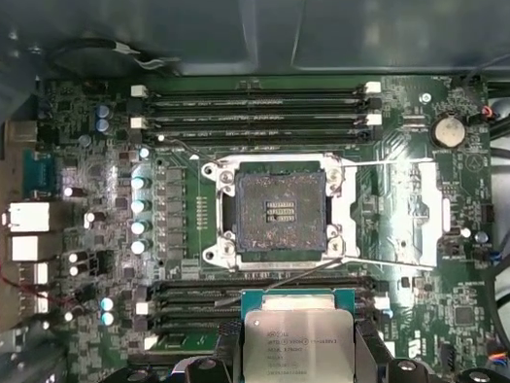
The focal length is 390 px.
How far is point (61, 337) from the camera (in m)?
0.25
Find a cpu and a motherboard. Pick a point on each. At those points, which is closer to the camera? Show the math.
Cpu: at (298, 360), depth ≈ 14.8 cm
Motherboard: at (461, 287), depth ≈ 25.6 cm
Comparison: 14.8 < 25.6
Closer to the camera: cpu
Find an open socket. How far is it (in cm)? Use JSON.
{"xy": [277, 212], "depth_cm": 25.2}
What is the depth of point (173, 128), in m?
0.25
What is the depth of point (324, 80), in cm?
25.6
